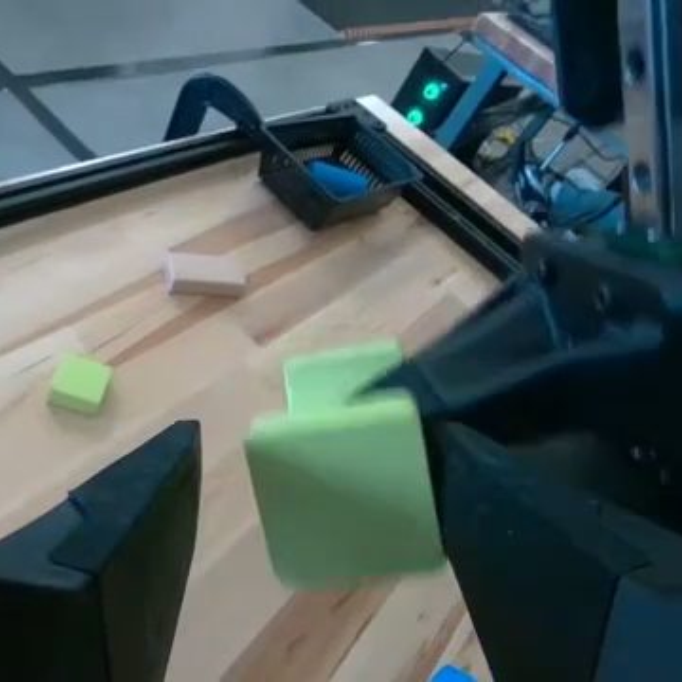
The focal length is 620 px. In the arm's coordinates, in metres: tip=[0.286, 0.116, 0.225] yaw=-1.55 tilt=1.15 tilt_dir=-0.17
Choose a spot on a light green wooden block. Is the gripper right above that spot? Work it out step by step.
Light green wooden block: at (345, 482)
Spot straight below the gripper: (326, 453)
Gap right in the image ≈ 0.004 m
Gap up in the image ≈ -0.004 m
Image right, in the arm's axes = (cos(yaw), sin(yaw)) = (cos(-1.55), sin(-1.55)) = (0.021, -1.000)
Image up, in the arm's axes = (-sin(yaw), cos(yaw)) = (1.000, 0.021)
Move = gap right · image right + gap up · image up = 0.004 · (0.021, -1.000) + (-0.004) · (1.000, 0.021) = (-0.004, -0.004) m
Goal = tip + move = (0.286, 0.116) + (-0.004, -0.004) = (0.282, 0.112) m
Length of the move = √((-0.004)² + (-0.004)²) = 0.006 m
Lined up (within 0.02 m)? 0.006 < 0.02, so yes
